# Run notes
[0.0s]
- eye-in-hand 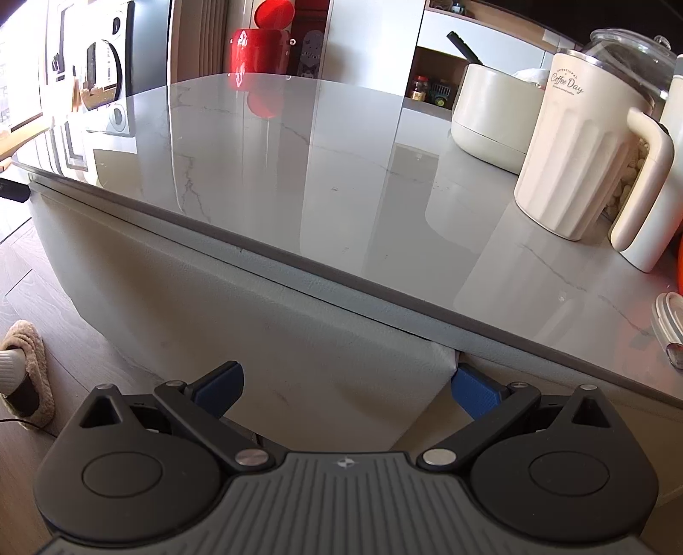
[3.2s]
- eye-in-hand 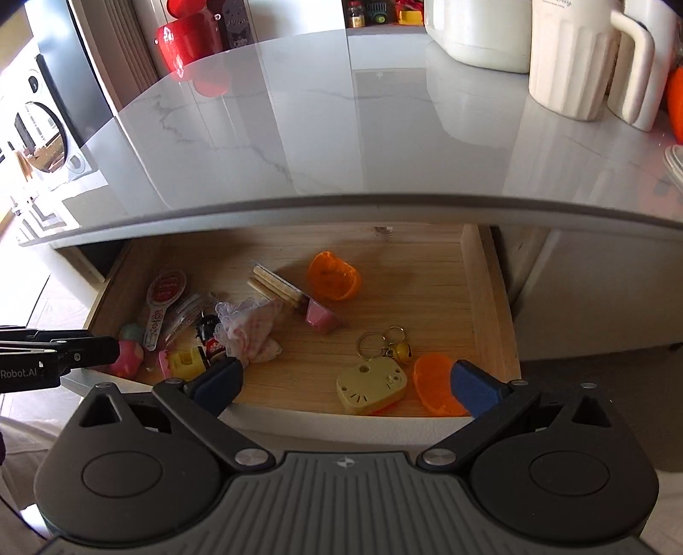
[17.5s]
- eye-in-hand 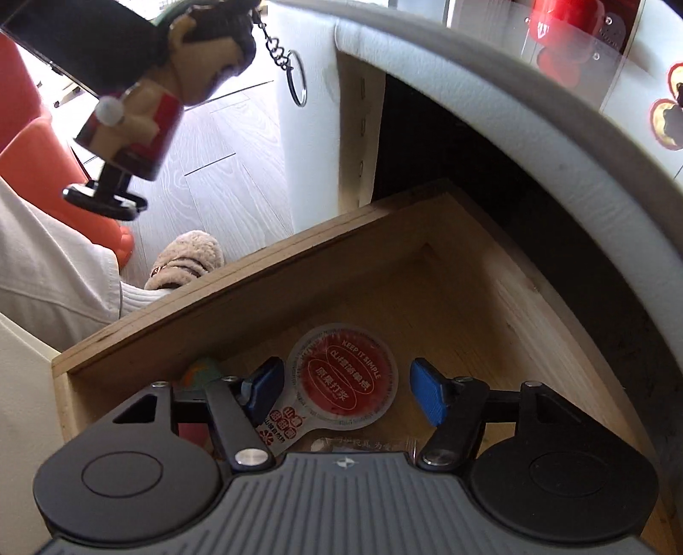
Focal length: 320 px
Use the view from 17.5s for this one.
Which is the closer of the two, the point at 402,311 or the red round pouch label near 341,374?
red round pouch label near 341,374
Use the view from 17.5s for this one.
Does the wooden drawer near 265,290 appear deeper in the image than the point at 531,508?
Yes.
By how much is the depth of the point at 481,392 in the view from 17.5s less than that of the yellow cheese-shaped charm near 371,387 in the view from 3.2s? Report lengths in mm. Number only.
169
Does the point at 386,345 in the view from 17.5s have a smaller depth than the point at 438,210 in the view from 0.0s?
Yes.
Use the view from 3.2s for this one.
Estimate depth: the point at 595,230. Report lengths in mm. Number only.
163
